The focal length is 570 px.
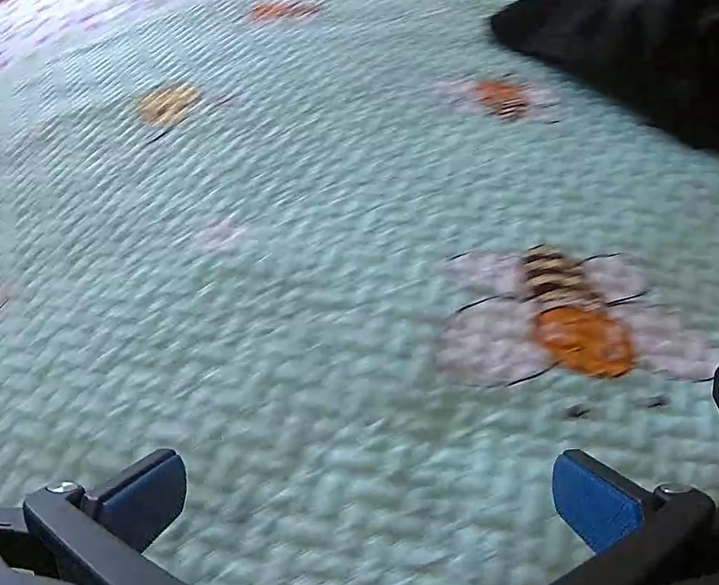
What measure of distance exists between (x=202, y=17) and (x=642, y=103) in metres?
0.654

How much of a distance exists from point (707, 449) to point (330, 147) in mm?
395

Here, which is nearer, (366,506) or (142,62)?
(366,506)

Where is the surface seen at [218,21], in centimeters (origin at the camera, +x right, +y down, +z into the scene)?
(-21.7, -41.8, 79.2)

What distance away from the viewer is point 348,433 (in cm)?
31.2

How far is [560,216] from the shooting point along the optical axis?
1.400ft

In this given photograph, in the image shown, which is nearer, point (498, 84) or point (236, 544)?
point (236, 544)

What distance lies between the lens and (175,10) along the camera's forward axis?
0.850 meters

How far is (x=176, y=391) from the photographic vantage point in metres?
0.335

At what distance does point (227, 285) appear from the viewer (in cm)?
39.3

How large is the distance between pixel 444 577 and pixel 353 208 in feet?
0.934

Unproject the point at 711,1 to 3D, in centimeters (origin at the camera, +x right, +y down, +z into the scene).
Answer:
(35.1, -29.8, 44.2)

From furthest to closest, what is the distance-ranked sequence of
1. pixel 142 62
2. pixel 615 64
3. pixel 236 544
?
pixel 142 62 → pixel 615 64 → pixel 236 544

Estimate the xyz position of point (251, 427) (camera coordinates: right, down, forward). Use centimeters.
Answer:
(-6.2, 7.6, 31.7)

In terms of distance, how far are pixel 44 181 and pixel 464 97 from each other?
0.442 meters

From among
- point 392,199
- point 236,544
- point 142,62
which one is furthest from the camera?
point 142,62

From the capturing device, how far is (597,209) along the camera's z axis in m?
0.434

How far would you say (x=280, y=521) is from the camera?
0.913 feet

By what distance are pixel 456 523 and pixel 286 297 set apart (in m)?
0.186

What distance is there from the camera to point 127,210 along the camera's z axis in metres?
0.465

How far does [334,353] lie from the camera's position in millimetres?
350

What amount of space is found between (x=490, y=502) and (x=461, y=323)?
11.9 cm

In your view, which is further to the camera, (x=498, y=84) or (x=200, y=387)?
(x=498, y=84)
